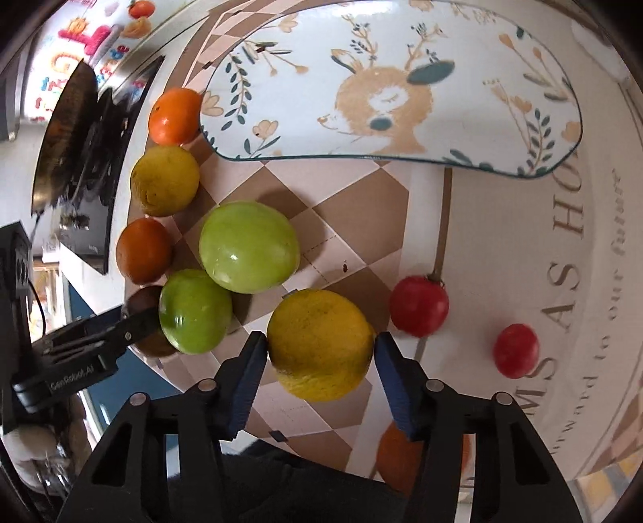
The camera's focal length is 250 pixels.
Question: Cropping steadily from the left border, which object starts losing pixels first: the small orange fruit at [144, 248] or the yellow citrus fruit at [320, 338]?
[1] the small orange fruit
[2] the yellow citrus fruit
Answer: [1]

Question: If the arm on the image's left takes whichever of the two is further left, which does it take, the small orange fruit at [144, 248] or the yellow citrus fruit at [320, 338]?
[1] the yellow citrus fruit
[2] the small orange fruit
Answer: [2]

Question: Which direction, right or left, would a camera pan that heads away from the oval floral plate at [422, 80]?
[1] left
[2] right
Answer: [1]

